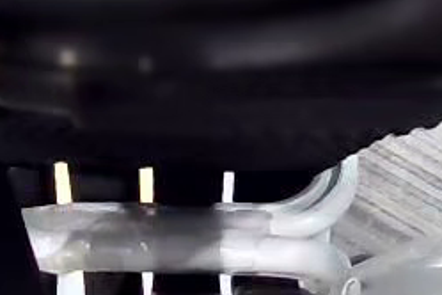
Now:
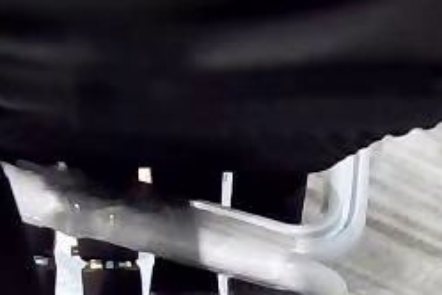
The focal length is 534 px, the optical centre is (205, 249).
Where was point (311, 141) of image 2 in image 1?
on the gripper
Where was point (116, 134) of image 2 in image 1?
on the gripper
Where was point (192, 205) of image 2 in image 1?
moved
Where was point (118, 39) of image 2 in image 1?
on the gripper
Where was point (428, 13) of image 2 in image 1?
on the gripper
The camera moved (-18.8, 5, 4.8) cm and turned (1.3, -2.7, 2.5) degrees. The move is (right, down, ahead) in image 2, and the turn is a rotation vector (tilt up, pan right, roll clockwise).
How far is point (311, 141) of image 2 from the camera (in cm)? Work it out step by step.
In image 1: it moves with the camera, so can't triangulate
Depth by eye ≈ 6.8 cm
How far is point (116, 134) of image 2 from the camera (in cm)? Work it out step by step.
In image 1: it moves with the camera, so can't triangulate
Depth by eye ≈ 6.4 cm
